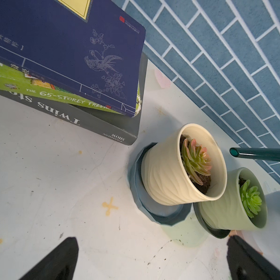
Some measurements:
the green pot seen at (224,213) horizontal side vs hand	right
the pink-tipped succulent seen at (196,160) lateral displacement (cm)	6 right
the cream pot seen at (166,179) side relative to gripper (left/right)	right
fingertip closer (the white pot seen at (277,230) or the blue-grey saucer seen at (139,194))	blue-grey saucer
